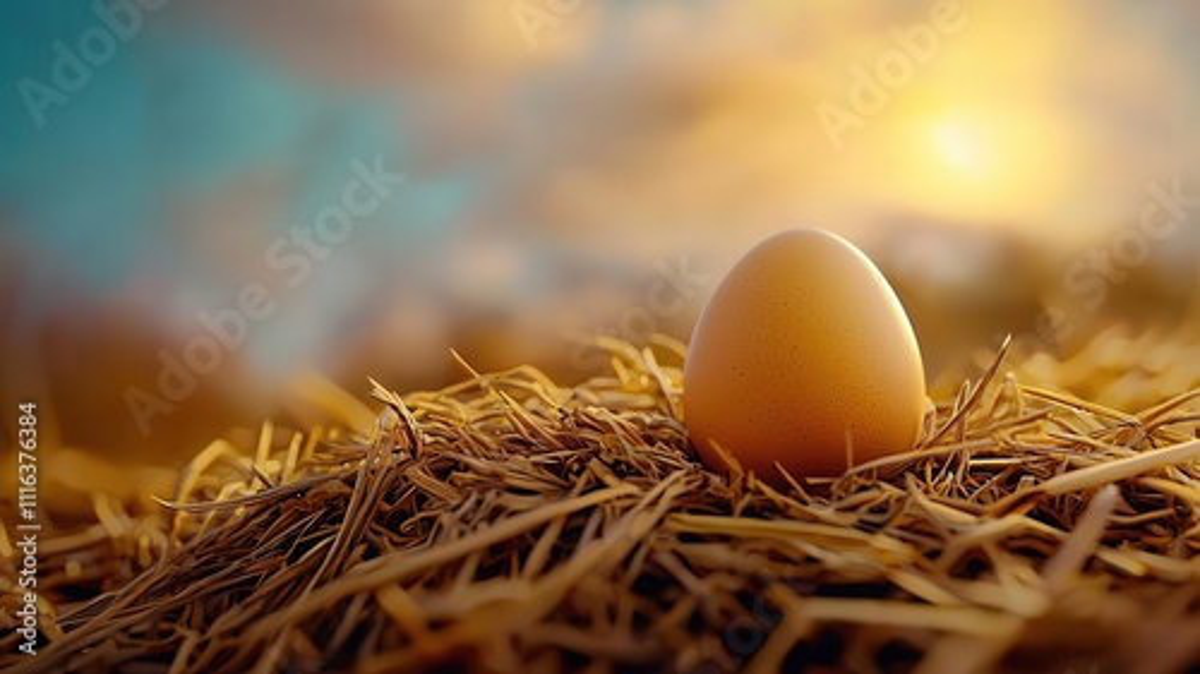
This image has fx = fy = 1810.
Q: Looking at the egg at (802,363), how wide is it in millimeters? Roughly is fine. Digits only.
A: 45
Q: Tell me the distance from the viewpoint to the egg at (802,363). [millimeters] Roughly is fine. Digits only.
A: 331
